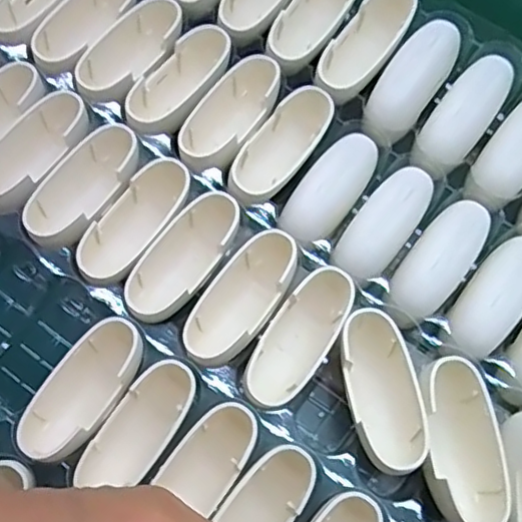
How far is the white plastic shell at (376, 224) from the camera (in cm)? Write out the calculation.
Opposite edges: (423, 170), (348, 274)
Actual size ~ 5.9 cm
Apparent size = sqrt((423 - 348)**2 + (274 - 170)**2) = 128 px
Focal length ~ 610 px
Distance from the camera = focal length * actual size / apparent size = 610 * 5.9 / 128 = 28.1 cm
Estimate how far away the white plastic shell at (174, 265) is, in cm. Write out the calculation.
Opposite edges: (231, 196), (136, 318)
Actual size ~ 7.1 cm
Apparent size = sqrt((231 - 136)**2 + (318 - 196)**2) = 155 px
Distance from the camera = focal length * actual size / apparent size = 610 * 7.1 / 155 = 27.9 cm
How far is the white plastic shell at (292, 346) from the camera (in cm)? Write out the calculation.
Opposite edges: (343, 271), (254, 405)
Actual size ~ 7.1 cm
Apparent size = sqrt((343 - 254)**2 + (405 - 271)**2) = 161 px
Distance from the camera = focal length * actual size / apparent size = 610 * 7.1 / 161 = 26.9 cm
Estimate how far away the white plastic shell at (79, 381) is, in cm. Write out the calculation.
Opposite edges: (132, 323), (30, 459)
Actual size ~ 7.5 cm
Apparent size = sqrt((132 - 30)**2 + (459 - 323)**2) = 170 px
Distance from the camera = focal length * actual size / apparent size = 610 * 7.5 / 170 = 26.9 cm
